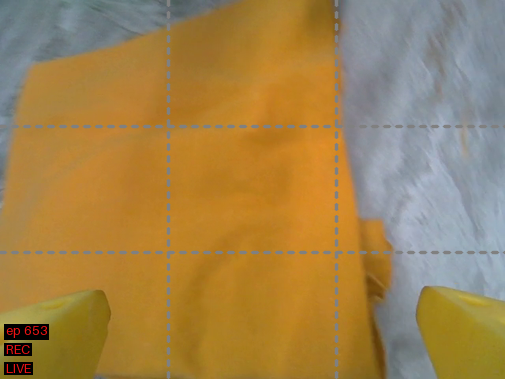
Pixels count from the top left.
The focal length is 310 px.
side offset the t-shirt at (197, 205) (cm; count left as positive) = 4
